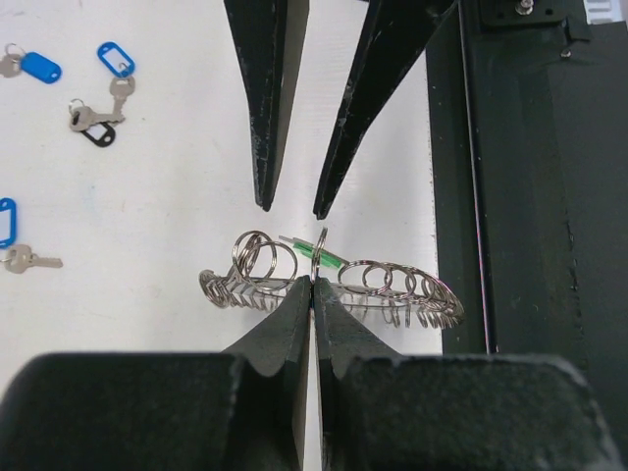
What distance is point (x=347, y=326) from the camera at (centimeters)? Return JSON.
Answer:
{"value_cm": 9.6}
Estimate how far from the lens point (x=342, y=330) is. I need it in centimeters. Return JSON.
Answer:
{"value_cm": 9.4}
Which one is more distant from the lens: point (x=133, y=163) or point (x=255, y=331)? Return JSON.
Answer:
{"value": "point (x=133, y=163)"}
Is point (x=486, y=144) at less than 10 centimetres from the camera? Return JSON.
Answer:
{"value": false}
Find the depth of point (x=388, y=213). I need it in centimeters. Return JSON.
Answer:
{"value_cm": 31.4}
distance camera point (x=587, y=245)
I need it in centimeters. Return JSON.
Answer:
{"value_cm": 28.8}
Determine the distance from point (x=388, y=213) to point (x=347, y=326). I need it in centimeters. Return JSON.
Answer:
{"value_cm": 22.8}
